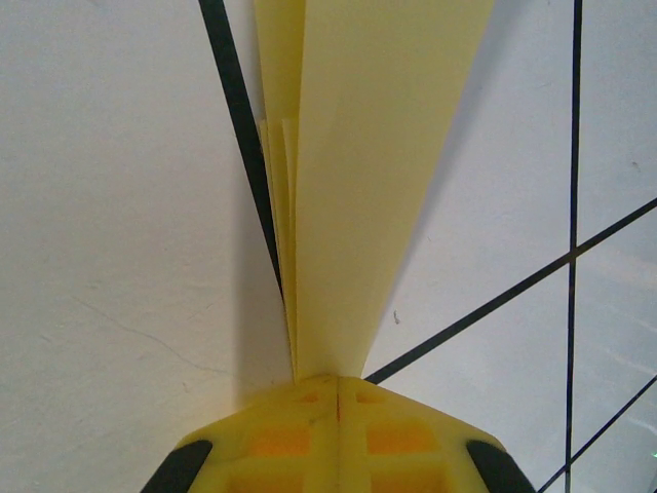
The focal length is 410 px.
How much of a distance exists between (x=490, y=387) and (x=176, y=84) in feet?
0.401

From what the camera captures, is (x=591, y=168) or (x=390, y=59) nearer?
(x=390, y=59)

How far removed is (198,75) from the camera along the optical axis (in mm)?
65

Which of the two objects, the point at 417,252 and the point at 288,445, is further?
the point at 417,252

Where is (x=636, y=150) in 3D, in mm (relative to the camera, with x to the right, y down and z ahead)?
(110, -35, 142)

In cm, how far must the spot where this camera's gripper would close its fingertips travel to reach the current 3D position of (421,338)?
2.9

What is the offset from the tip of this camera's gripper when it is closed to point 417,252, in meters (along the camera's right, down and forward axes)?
(0.021, -0.033, 0.005)

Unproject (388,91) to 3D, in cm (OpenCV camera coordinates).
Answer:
(1.2, -3.1, 8.0)

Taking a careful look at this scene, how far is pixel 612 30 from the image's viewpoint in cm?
11.8

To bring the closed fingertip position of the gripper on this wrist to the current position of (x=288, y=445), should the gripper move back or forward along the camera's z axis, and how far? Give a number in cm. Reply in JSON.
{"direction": "back", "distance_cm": 2.0}

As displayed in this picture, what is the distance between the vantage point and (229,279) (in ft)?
0.248

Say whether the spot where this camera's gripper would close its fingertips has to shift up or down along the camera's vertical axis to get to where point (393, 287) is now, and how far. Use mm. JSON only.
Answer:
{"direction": "up", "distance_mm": 25}

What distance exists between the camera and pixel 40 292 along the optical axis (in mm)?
61

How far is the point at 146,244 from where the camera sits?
0.219 feet

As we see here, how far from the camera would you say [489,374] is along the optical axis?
0.127 metres

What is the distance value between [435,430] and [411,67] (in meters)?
0.069

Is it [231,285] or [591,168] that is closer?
[231,285]

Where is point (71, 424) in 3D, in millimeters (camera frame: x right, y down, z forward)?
(-43, 29, 67)

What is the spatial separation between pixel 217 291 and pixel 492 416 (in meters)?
0.106

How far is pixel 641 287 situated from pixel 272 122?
178 millimetres

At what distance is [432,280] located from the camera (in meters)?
0.104

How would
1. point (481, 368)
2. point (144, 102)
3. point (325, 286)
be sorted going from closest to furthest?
point (144, 102)
point (325, 286)
point (481, 368)

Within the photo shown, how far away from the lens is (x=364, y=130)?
7.9 centimetres

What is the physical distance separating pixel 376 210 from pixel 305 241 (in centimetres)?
1.8

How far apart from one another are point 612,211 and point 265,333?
5.22 inches

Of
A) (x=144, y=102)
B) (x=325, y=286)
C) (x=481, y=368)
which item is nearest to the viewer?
(x=144, y=102)

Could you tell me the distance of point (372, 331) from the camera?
95mm
